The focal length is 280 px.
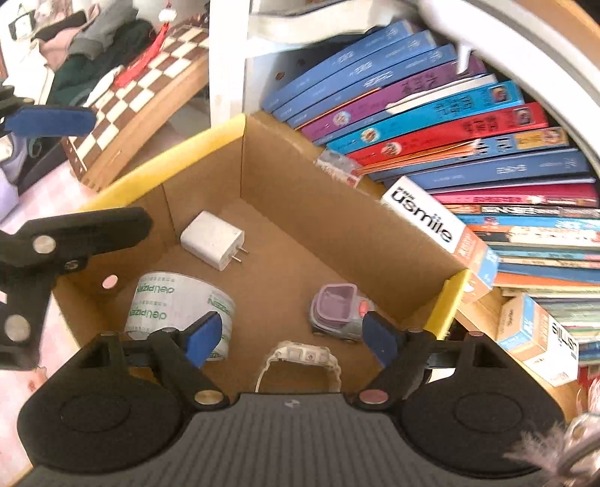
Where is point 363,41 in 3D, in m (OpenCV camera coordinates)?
(0.075, -0.211, 0.219)

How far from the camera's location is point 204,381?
6.0 centimetres

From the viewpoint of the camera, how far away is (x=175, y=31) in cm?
31.3

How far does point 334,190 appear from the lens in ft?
0.716

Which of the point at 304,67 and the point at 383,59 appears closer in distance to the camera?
the point at 383,59

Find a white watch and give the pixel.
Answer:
(300, 354)

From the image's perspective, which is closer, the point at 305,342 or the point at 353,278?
the point at 305,342

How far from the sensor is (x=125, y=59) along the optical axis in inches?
13.52

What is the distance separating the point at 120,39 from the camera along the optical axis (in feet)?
1.037

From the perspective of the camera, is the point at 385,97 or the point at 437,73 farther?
the point at 385,97

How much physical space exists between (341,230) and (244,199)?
0.449ft

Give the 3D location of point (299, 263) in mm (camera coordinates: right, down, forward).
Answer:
(9, 15, 292)

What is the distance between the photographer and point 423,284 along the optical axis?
0.208 meters

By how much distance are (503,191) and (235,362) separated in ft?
0.974

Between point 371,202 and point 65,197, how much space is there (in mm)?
391

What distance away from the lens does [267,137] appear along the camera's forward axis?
233mm

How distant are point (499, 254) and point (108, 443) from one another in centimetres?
34.5

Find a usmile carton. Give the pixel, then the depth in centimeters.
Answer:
[439, 221], 24.9 centimeters

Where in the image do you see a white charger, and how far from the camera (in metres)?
[213,239], 0.263 metres

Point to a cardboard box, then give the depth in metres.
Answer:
[310,210], 0.253 metres

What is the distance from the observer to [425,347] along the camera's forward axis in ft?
0.263
